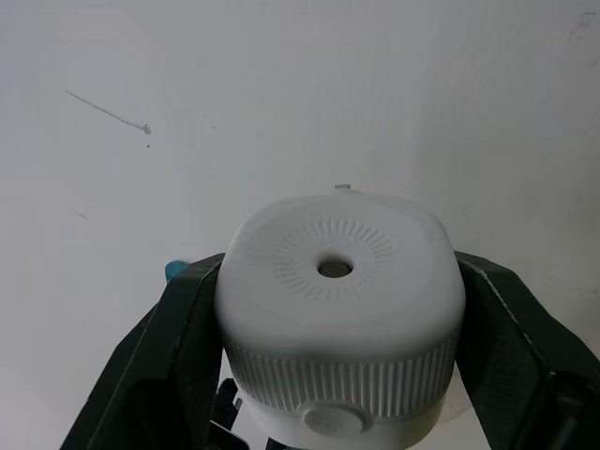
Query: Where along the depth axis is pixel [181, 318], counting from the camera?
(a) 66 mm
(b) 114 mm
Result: a
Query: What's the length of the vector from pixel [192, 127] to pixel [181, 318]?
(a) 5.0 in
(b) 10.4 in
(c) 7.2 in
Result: c
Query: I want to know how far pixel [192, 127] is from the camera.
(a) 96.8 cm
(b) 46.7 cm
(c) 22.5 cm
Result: c
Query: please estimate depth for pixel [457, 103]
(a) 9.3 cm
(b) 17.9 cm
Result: b
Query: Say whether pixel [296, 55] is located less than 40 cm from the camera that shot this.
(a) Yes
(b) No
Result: a
